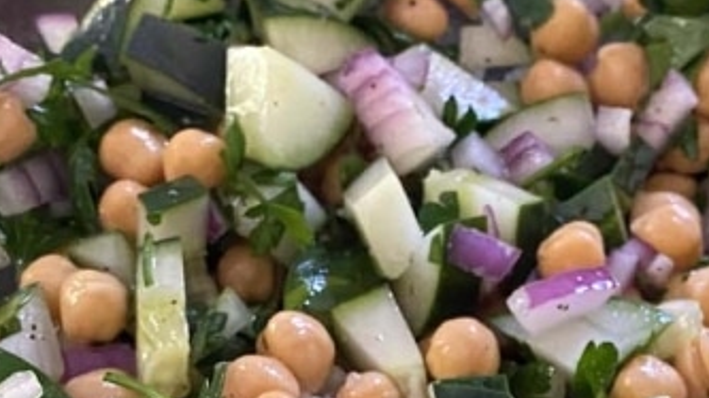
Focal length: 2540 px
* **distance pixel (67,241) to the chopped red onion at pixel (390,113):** 4.4 cm.
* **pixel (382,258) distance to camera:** 31.4 cm.
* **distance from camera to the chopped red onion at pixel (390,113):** 32.4 cm.
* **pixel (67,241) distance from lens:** 32.2 cm.
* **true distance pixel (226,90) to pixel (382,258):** 3.3 cm.
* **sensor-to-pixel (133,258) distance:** 31.8 cm.
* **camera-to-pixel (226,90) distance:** 32.5 cm.
